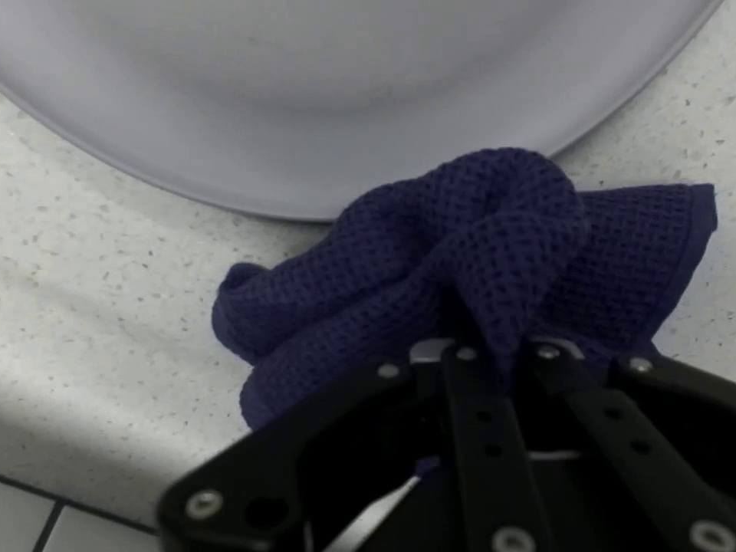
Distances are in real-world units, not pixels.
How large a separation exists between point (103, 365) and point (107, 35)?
0.157 metres

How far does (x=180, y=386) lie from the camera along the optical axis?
11.03 inches

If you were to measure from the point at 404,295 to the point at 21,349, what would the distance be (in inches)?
8.21

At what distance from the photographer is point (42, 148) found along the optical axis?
0.679 ft

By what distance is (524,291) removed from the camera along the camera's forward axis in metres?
0.131

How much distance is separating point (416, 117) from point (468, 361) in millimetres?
107

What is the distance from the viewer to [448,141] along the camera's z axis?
0.660 ft

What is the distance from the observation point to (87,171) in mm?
213

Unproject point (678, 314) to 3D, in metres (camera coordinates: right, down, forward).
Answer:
(0.144, 0.018, 0.259)

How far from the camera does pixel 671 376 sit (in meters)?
0.113

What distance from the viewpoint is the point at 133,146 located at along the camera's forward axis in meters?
0.194

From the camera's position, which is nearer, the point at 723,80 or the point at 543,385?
the point at 543,385

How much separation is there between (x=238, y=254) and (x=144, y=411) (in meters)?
0.114

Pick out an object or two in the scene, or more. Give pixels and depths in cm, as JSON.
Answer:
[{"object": "bunched purple cloth", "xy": [384, 284], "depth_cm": 15.8}]

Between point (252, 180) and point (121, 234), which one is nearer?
point (252, 180)

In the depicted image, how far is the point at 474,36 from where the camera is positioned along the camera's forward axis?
184 mm

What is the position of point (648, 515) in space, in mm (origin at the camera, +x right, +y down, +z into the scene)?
(37, 31, 73)
